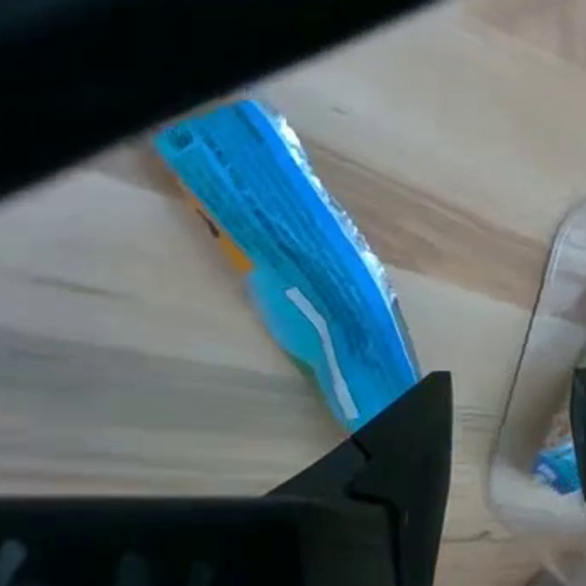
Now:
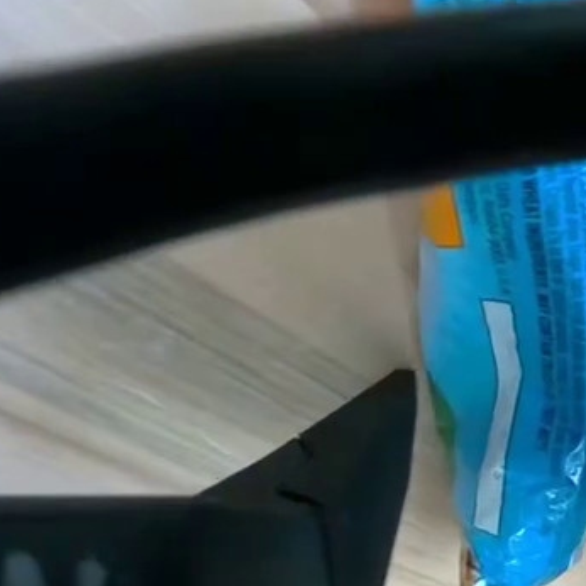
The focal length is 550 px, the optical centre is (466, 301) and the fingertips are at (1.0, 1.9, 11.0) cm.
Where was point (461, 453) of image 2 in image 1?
[322, 384]
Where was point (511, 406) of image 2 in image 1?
[329, 341]
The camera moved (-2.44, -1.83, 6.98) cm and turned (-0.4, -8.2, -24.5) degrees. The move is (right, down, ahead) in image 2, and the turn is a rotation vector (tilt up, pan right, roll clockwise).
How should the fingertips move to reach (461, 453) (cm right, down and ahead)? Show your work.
Match in image 1: (322, 384)
Lens distortion: small
Without the rotation = (322, 384) rotated by (0.4, 8.2, 24.5) degrees = (382, 329)
Shift in y = 329 - 453 = -124 px
Pixels from centre = 329 - 301 = 28 px
Depth = (focal length * move down - pixels from centre * move ahead) / shift = (550 * (-1.83) - 28 * 6.98) / (-124) = (-1006.5 - 195.44) / (-124) = -1201.94 / (-124) = 9.7 cm
Right of the camera = (x - centre x) * depth / focal length = (461 - 466) * 9.7 / 550 = -0.1 cm
Down from the camera = (y - centre y) * depth / focal length = (453 - 301) * 9.7 / 550 = 2.7 cm
Offset = (right, down, depth) - fingertips = (-0.1, 2.7, 9.7) - (1.0, 1.9, 11.0) = (-1.1, 0.8, -1.3) cm
Between the fingers? yes
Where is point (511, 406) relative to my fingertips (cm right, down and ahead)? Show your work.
Match in image 1: (329, 341)
Lens distortion: small
Without the rotation = (329, 341) rotated by (0.4, 8.2, 24.5) degrees = (405, 294)
Shift in y = 294 - 406 = -112 px
Pixels from centre = 294 - 301 = -7 px
Depth = (focal length * move down - pixels from centre * move ahead) / shift = (550 * (-1.83) - (-7) * 6.98) / (-112) = (-1006.5 - (-48.86)) / (-112) = -957.64 / (-112) = 8.6 cm
Right of the camera = (x - centre x) * depth / focal length = (511 - 466) * 8.6 / 550 = 0.7 cm
Down from the camera = (y - centre y) * depth / focal length = (406 - 301) * 8.6 / 550 = 1.6 cm
Offset = (right, down, depth) - fingertips = (0.7, 1.6, 8.6) - (1.0, 1.9, 11.0) = (-0.3, -0.3, -2.4) cm
Between the fingers? maybe
